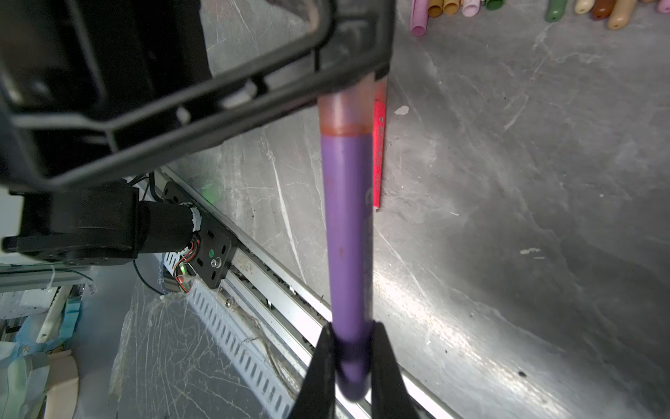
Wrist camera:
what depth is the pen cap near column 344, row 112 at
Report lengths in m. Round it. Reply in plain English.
The pen cap near column 344, row 112 appears at a camera distance of 0.06 m.
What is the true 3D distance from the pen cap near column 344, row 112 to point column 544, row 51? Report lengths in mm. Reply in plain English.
The straight-line distance between the pen cap near column 344, row 112 and point column 544, row 51 is 203 mm.
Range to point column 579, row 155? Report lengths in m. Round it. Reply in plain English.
In this image, the depth of point column 579, row 155 is roughly 0.16 m.
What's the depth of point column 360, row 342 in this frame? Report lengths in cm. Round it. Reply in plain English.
Along the camera's viewing axis, point column 360, row 342 is 8 cm out.
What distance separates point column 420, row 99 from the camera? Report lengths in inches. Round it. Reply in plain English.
The camera sees point column 420, row 99 at a depth of 8 in.
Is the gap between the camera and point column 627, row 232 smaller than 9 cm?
no
